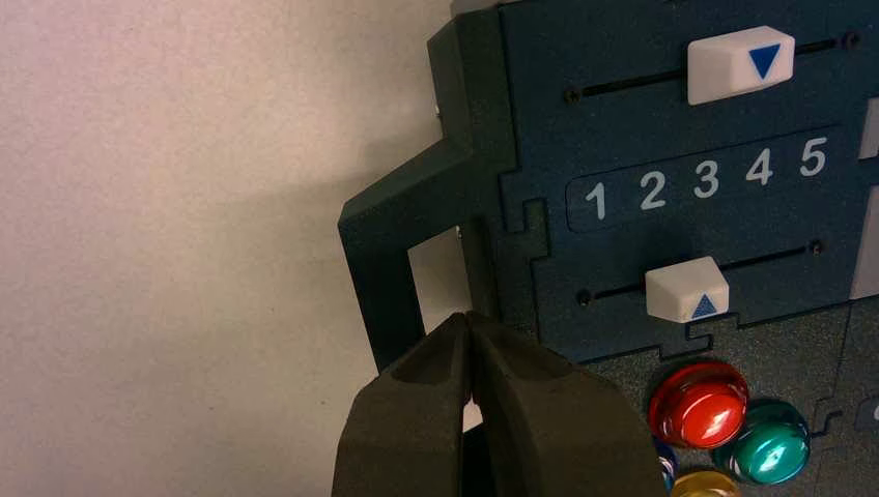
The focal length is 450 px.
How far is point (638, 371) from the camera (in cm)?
13.4
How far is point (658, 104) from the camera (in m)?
0.10
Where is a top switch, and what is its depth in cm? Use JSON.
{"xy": [740, 62], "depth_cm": 8.7}
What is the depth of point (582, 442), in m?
0.07
